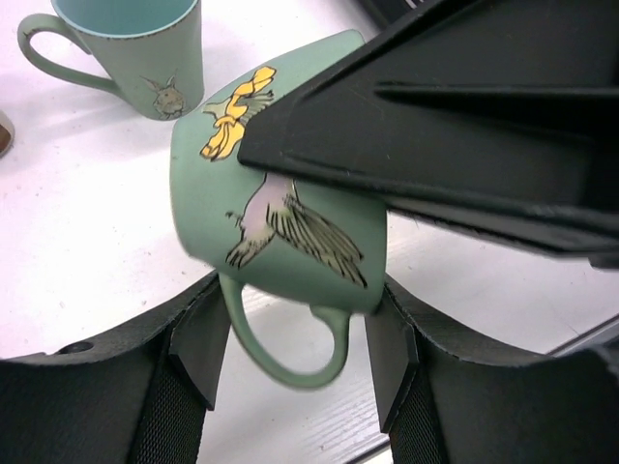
Compare point (71, 289) with point (307, 76): which one is closer to the camera?

point (307, 76)

Who's closer to the camera, point (295, 212) or point (31, 116)?

point (295, 212)

Tell me how far into the scene point (109, 437) sits, measured from the camera.

about 7.1 cm

I need the actual distance from point (109, 437) to point (31, 116), not the on-screen one.

about 38.8 cm

Can you tell how far point (129, 226) is from the camera?

about 31.3 cm

Looking at this photo, what's the depth of point (553, 333)?

about 30.6 cm

I'm wondering how far point (307, 76) is from point (553, 333).

about 30.9 cm

